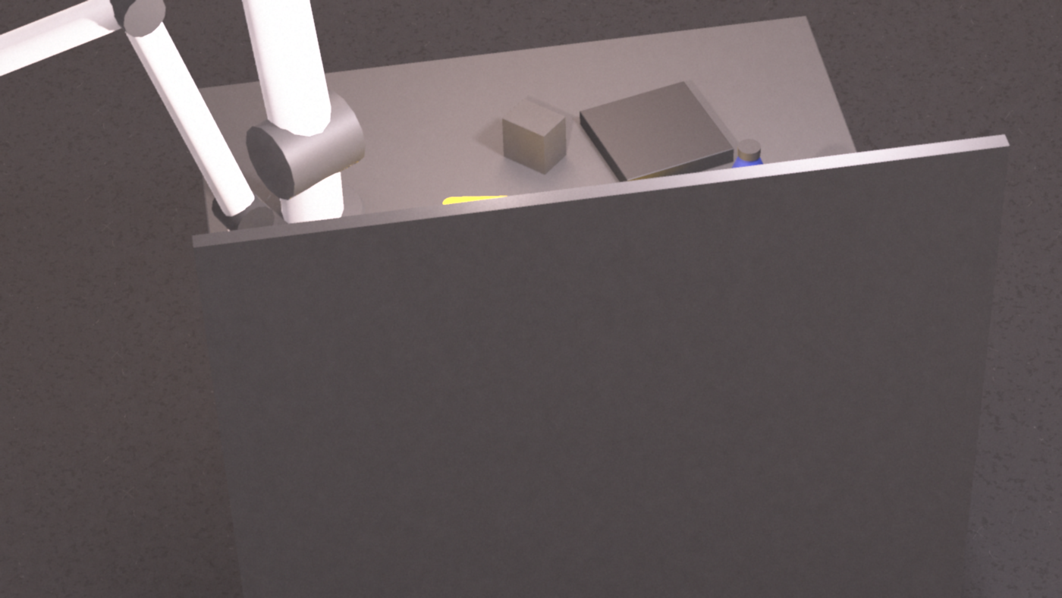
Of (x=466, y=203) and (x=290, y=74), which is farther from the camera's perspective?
(x=290, y=74)

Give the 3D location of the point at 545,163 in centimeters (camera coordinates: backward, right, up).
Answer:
(-396.7, 1.9, 18.4)

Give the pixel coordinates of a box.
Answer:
[534, 136]

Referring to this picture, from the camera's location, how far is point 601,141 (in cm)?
399.1

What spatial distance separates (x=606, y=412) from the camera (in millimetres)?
3437

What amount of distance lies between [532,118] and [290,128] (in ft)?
1.239

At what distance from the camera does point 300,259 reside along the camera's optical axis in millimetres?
3200

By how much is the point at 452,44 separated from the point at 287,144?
1527 mm

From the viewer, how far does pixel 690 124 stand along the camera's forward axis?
4.012 metres

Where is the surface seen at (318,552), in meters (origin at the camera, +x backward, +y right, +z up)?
(-3.522, -0.257, -0.306)

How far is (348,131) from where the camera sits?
3784 mm

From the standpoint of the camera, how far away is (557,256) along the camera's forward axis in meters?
3.257

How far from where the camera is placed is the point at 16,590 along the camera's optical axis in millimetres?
4308

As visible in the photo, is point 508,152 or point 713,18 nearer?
point 508,152

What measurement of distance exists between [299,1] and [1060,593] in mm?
1457

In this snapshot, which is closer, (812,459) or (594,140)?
(812,459)

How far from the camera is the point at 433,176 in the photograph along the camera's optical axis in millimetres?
3986

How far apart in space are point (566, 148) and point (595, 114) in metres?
0.070
